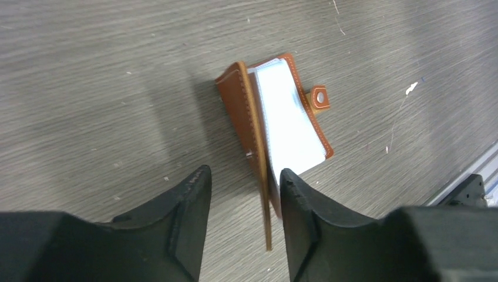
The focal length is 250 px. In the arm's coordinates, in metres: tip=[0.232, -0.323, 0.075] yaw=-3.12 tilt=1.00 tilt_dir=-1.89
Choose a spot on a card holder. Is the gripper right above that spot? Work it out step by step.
Card holder: at (270, 92)
Where the gripper would land: (211, 167)
Error right in the picture ≈ 0.046 m
Error up in the picture ≈ 0.062 m
Picture right, in the arm's axes = (cos(yaw), sin(yaw)) = (cos(-3.12), sin(-3.12)) = (-1.000, -0.022)
Picture up, in the arm's axes = (-sin(yaw), cos(yaw)) = (0.022, -1.000)
Move = error right * picture right + error up * picture up = 0.046 * (-1.000, -0.022) + 0.062 * (0.022, -1.000) = (-0.045, -0.063) m
New position = tip + move = (0.232, -0.323) + (-0.045, -0.063) = (0.187, -0.386) m
Length of the move = sqrt((-0.045)^2 + (-0.063)^2) = 0.077 m
Lined up (within 0.02 m)? 0.077 >= 0.02, so no
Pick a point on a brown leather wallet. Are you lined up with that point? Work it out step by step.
Brown leather wallet: at (235, 85)
Where the gripper would land: (211, 167)
Error right in the picture ≈ 0.005 m
Error up in the picture ≈ 0.058 m
Picture right, in the arm's axes = (cos(yaw), sin(yaw)) = (cos(-3.12), sin(-3.12)) = (-1.000, -0.022)
Picture up, in the arm's axes = (-sin(yaw), cos(yaw)) = (0.022, -1.000)
Move = error right * picture right + error up * picture up = 0.005 * (-1.000, -0.022) + 0.058 * (0.022, -1.000) = (-0.004, -0.058) m
New position = tip + move = (0.232, -0.323) + (-0.004, -0.058) = (0.228, -0.381) m
Length of the move = sqrt((-0.004)^2 + (-0.058)^2) = 0.058 m
Lined up (within 0.02 m)? 0.058 >= 0.02, so no
